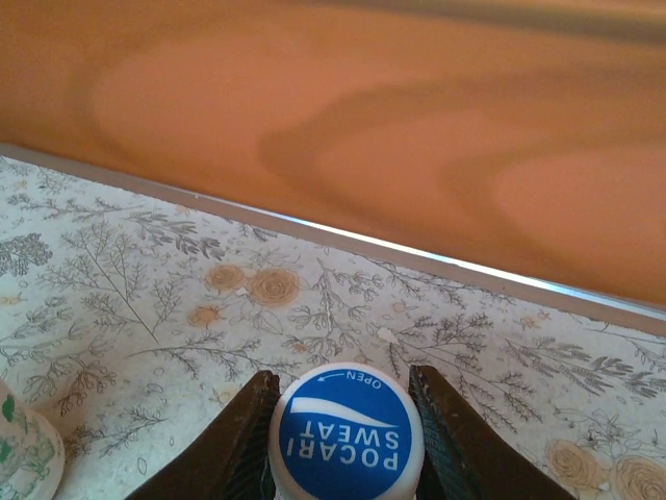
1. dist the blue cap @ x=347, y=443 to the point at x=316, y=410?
0.8 cm
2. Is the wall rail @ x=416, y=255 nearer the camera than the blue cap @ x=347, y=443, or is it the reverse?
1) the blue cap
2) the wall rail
1
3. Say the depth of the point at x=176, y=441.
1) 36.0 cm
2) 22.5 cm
2
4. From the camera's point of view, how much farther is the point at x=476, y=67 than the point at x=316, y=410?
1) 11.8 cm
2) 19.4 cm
2
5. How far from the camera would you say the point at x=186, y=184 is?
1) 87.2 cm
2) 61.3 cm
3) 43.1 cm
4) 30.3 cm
3
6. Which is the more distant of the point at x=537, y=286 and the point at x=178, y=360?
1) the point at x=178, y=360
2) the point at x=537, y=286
2
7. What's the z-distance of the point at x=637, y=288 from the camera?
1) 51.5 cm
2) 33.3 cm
2
